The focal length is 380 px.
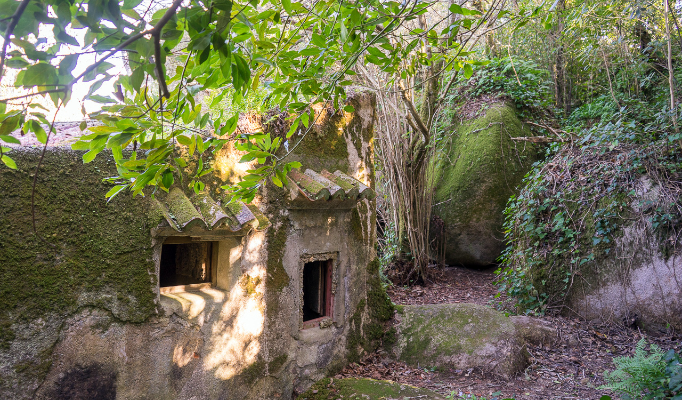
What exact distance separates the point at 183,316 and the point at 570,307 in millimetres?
4758

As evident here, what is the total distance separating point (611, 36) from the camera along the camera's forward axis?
261 inches

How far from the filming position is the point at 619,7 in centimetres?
555

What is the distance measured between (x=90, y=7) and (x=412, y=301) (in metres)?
6.36

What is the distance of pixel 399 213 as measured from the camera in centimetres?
759

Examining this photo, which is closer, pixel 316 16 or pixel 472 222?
pixel 316 16

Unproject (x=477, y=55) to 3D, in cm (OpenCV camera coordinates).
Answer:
(344, -362, 962)

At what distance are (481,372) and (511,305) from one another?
1.61 metres

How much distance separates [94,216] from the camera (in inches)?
115

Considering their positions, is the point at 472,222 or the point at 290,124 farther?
the point at 472,222

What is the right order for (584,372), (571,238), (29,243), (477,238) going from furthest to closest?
(477,238)
(571,238)
(584,372)
(29,243)

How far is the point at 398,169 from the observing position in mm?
7289

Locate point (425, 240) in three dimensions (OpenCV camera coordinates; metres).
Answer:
(1.70, 0.82, 7.70)

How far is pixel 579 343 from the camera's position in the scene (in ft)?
14.9

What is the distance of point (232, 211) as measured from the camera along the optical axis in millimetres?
3445

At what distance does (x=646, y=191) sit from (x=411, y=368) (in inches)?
144

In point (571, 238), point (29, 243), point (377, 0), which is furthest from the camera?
point (571, 238)

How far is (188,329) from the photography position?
3.30 m

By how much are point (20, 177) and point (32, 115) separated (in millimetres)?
1902

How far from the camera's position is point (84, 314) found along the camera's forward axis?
2805 millimetres

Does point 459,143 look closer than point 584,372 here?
No

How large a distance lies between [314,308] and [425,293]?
2870mm

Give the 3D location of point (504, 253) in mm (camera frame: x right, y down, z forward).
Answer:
(2699, 876, 6324)
